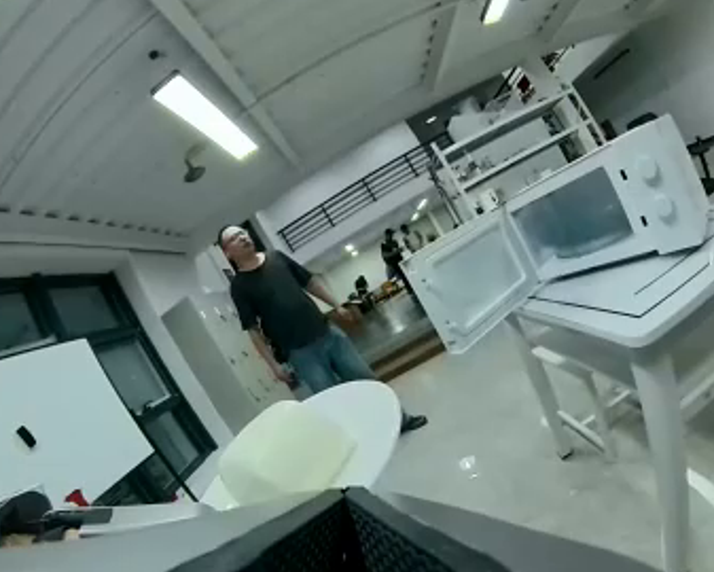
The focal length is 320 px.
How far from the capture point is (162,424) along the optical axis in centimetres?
251.9

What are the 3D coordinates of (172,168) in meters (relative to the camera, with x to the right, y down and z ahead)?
(-1.633, -1.101, 2.608)

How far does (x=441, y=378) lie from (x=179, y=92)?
2722mm

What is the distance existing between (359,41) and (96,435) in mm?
3401

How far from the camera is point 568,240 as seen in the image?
2.698 feet

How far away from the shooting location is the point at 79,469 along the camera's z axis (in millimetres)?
1124

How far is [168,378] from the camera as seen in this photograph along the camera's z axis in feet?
9.174

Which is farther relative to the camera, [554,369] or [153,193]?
[153,193]

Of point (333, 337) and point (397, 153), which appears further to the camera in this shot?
point (397, 153)

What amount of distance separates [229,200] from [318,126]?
140.3 cm

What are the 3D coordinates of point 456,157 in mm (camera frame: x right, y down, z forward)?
(1075, -1408, 3369)

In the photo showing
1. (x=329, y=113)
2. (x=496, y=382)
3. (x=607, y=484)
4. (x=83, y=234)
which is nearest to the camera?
(x=607, y=484)

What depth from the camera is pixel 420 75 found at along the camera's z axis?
11.208 ft

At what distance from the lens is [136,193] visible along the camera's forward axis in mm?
2589

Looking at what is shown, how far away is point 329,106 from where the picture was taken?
3.177 m

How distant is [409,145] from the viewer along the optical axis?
4.279 m

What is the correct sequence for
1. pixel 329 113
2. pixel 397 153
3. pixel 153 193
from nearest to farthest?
1. pixel 153 193
2. pixel 329 113
3. pixel 397 153

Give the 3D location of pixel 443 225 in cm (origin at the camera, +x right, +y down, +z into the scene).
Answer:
(118.4, -83.9, 434.1)

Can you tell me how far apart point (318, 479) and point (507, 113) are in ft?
13.859

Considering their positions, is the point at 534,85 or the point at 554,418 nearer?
the point at 554,418

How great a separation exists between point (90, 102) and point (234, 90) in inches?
37.09

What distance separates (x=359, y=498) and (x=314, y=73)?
124.84 inches

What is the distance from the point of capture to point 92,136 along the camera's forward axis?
171.0 cm
